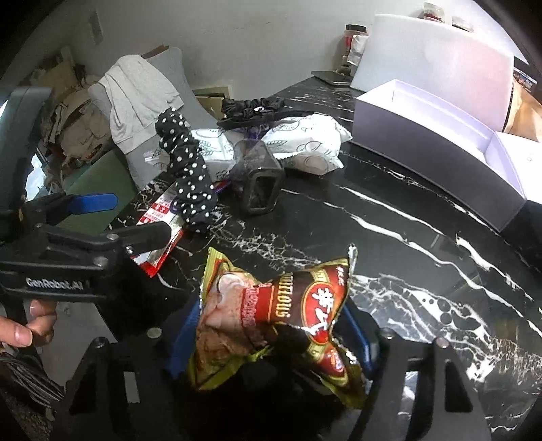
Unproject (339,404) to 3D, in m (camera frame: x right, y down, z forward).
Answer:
(0.038, 0.093, 0.082)

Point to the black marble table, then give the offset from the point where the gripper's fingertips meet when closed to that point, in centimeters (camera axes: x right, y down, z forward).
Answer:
(389, 237), offset (8.8, -3.5, 0.9)

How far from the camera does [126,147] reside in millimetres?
567

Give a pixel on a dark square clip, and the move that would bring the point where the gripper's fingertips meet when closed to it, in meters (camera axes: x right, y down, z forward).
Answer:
[259,181], offset (-0.008, -0.073, 0.009)

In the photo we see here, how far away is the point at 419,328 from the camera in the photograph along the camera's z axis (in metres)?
0.098

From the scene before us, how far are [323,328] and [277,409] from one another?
0.062m

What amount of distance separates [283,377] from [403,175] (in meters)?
0.204

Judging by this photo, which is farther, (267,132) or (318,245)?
(267,132)

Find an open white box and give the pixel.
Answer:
(437, 135)

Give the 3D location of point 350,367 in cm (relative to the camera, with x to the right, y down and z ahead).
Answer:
(3.3, 5.5, 6.9)

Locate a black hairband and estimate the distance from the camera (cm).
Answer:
[257, 108], 16.7 cm

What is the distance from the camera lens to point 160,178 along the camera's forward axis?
0.211m

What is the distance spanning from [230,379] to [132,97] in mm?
854

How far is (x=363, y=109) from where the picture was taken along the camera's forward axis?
0.545 feet

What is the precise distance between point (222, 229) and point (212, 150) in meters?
0.065

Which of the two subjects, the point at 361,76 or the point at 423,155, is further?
the point at 361,76

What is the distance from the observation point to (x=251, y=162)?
13.9 cm

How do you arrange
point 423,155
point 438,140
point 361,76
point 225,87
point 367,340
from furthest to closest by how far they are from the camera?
point 225,87, point 361,76, point 423,155, point 438,140, point 367,340

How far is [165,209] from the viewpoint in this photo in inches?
6.58

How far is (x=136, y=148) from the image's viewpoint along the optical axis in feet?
1.961

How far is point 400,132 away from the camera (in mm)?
153
